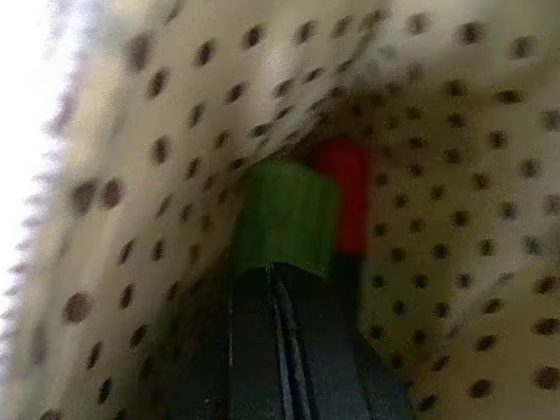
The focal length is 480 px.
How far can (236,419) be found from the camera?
57 millimetres

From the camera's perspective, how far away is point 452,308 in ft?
0.368

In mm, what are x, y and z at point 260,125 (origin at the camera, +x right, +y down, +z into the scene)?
(-4, -16, 95)

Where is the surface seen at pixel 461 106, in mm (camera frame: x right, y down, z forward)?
(39, -22, 107)

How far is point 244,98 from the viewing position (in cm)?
8.4

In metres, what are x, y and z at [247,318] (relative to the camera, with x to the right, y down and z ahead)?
(-0.005, 0.016, 0.071)

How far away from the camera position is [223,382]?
0.209 ft

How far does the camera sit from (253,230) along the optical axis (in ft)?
0.353

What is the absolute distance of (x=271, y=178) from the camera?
4.22 inches

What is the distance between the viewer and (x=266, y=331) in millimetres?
69

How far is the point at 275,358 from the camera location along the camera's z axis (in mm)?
66

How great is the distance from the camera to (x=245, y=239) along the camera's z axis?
10.8 cm
